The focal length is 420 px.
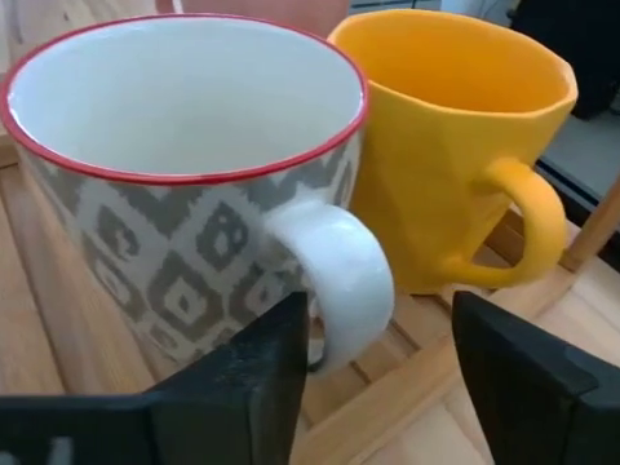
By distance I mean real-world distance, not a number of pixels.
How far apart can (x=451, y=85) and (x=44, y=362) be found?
20.3cm

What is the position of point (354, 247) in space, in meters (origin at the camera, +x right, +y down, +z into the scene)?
(0.010, 0.003, 0.089)

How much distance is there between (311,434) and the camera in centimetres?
14.3

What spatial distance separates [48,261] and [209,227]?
0.514ft

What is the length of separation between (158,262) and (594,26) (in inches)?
93.63

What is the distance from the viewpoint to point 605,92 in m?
1.921

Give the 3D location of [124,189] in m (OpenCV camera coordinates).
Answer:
(-0.035, -0.008, 0.082)

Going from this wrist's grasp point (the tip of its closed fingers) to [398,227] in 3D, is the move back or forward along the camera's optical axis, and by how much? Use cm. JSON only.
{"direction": "forward", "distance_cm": 4.9}

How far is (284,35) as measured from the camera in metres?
0.131

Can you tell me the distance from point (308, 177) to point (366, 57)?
11.5 centimetres

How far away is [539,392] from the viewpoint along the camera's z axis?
2.54 inches

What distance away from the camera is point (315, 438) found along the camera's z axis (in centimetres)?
14.2

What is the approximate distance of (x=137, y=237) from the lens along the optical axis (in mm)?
90

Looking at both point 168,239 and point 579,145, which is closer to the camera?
point 168,239

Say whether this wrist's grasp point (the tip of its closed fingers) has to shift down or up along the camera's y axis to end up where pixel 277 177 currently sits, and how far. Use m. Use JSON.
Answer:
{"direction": "up", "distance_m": 0.031}

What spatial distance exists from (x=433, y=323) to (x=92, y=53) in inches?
6.42

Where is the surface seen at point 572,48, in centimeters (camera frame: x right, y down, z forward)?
(126.4, -88.7, 191.0)

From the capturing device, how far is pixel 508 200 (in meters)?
0.153

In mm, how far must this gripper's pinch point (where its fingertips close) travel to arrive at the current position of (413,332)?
85

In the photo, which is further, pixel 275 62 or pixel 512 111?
pixel 512 111

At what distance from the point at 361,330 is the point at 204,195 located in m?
0.043

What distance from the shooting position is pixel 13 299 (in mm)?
191

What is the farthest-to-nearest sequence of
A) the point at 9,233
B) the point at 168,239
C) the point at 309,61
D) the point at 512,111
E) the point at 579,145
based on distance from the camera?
1. the point at 579,145
2. the point at 9,233
3. the point at 512,111
4. the point at 309,61
5. the point at 168,239

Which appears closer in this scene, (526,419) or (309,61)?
(526,419)

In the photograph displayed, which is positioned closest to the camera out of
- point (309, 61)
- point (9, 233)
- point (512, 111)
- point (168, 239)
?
point (168, 239)

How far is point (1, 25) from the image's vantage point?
40.4 centimetres

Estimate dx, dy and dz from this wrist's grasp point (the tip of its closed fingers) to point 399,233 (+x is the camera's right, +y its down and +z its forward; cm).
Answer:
(1.5, -1.9, 5.1)
